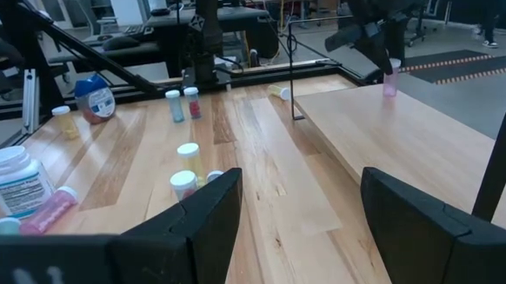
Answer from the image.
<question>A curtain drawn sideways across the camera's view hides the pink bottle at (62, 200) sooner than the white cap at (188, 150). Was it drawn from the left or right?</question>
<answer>Left.</answer>
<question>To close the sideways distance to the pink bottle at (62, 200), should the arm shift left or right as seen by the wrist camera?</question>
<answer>Left.</answer>
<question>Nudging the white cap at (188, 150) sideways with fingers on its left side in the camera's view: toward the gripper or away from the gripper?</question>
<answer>Toward the gripper.</answer>
